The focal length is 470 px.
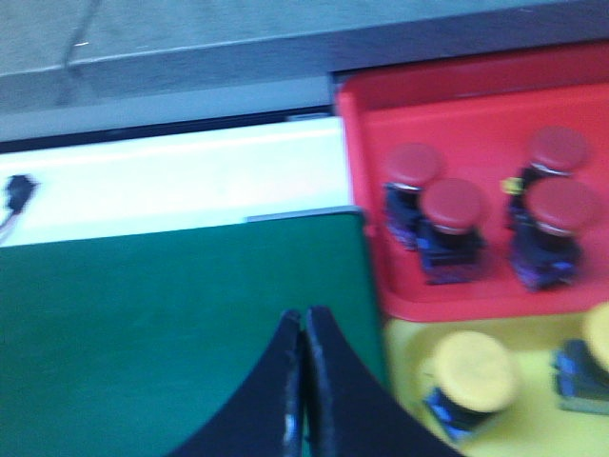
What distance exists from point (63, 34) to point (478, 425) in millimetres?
457

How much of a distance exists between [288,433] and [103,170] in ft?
1.461

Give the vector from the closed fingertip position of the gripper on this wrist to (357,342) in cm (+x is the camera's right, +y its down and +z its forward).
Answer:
(2.7, 3.4, 13.3)

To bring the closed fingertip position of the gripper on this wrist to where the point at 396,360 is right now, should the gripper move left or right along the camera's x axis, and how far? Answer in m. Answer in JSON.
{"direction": "right", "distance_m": 0.054}

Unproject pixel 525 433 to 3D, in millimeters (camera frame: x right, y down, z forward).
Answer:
(130, 125, 273)

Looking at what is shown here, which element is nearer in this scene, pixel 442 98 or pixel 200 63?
pixel 200 63

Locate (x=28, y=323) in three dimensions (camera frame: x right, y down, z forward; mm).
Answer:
(-163, 63, 281)

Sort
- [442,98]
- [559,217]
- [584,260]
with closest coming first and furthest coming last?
[559,217] → [584,260] → [442,98]

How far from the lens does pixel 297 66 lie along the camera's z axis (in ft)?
1.346

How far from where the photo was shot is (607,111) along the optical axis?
16.42 inches

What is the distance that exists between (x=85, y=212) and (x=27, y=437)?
0.751 ft

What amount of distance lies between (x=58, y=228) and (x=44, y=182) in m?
0.069

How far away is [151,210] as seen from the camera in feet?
1.382

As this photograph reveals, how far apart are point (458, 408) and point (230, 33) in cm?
33.0

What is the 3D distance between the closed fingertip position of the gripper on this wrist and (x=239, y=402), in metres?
0.044

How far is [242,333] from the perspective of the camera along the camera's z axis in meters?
0.260

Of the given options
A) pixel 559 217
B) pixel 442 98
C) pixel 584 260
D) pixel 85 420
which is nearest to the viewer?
pixel 85 420

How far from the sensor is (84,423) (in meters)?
0.241

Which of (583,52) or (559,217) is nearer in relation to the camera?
(559,217)

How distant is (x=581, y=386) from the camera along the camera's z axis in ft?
0.832

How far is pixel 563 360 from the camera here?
268 mm

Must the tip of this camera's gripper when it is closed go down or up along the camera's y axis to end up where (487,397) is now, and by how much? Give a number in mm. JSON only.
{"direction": "down", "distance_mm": 51}

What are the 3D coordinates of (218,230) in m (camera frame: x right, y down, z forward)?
(-0.054, 0.009, 0.305)

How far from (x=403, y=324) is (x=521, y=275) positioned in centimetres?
9.7

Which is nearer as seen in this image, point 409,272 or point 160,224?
point 409,272

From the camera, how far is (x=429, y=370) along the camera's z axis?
29.9cm

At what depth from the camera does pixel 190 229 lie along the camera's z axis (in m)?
0.309
